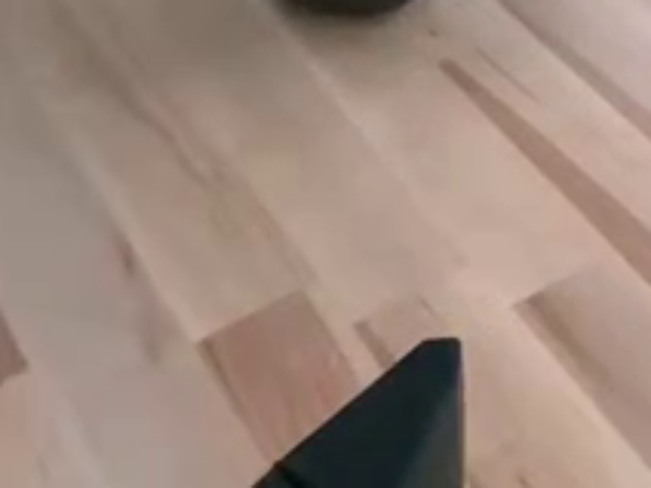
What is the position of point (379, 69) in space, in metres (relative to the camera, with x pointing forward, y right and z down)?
(0.395, 0.022, -0.069)

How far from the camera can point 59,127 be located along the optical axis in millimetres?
387

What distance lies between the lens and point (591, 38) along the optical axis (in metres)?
0.397

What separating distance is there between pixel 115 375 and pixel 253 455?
51 millimetres

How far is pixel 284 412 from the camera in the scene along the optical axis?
0.304 metres

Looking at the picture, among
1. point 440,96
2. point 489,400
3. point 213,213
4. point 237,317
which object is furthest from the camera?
point 440,96

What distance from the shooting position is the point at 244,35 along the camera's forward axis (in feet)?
1.355

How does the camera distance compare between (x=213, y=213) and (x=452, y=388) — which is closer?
(x=452, y=388)

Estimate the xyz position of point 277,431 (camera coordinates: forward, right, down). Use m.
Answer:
(0.300, -0.012, 0.054)

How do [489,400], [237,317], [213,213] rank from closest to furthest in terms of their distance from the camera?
[489,400]
[237,317]
[213,213]

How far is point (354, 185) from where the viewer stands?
1.172ft

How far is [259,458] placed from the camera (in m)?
0.296

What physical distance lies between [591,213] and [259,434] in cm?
13.5

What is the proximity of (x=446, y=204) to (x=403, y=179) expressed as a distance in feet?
0.063

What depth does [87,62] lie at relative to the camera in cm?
40.9

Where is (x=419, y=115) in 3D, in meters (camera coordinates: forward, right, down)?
(0.377, 0.036, -0.049)

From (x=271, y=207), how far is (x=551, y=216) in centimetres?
9.7

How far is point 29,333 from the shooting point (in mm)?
330

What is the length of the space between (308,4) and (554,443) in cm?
20.8

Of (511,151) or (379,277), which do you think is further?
(511,151)

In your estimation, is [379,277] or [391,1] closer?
[379,277]

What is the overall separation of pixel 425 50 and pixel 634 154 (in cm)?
9.7

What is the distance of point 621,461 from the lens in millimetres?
282
